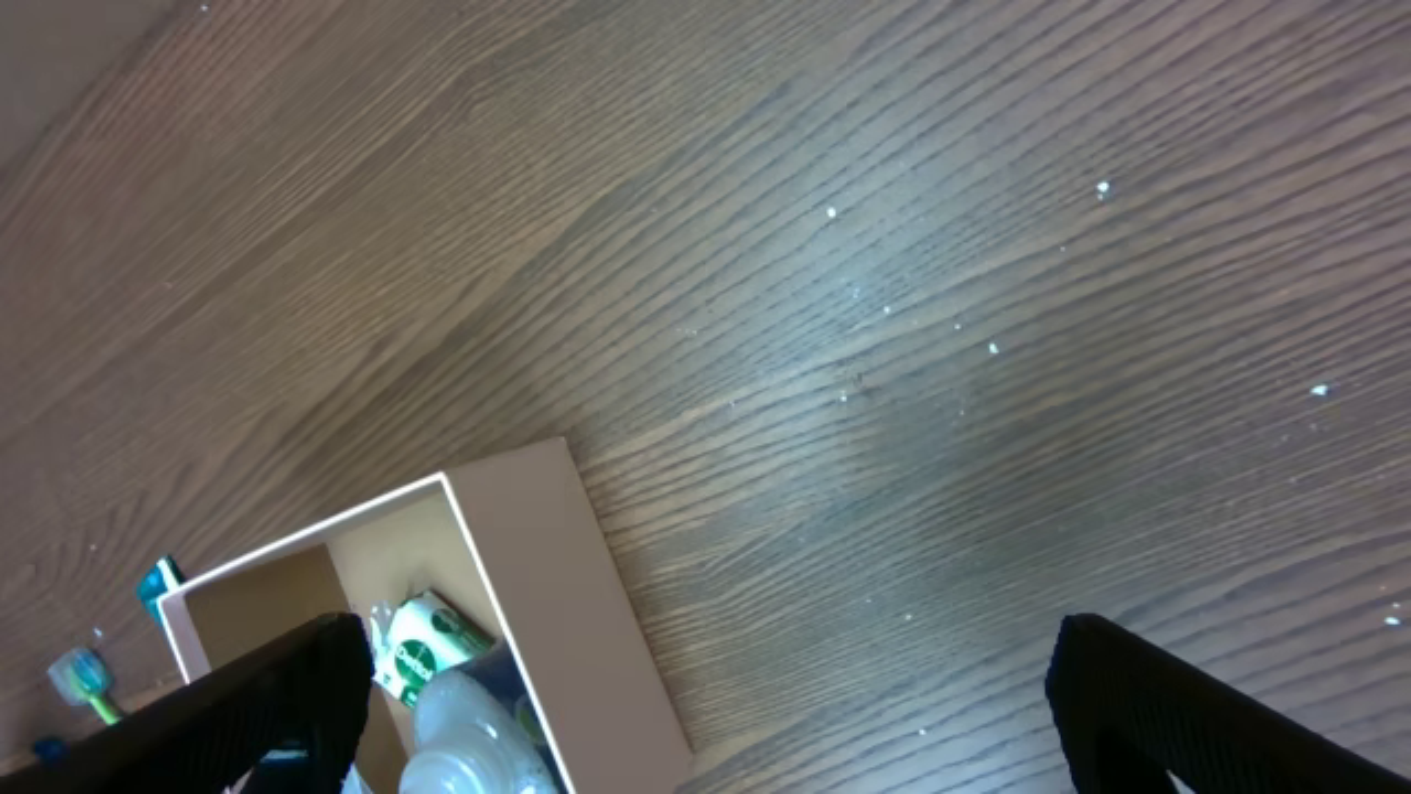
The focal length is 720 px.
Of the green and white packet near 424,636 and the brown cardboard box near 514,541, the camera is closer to the brown cardboard box.
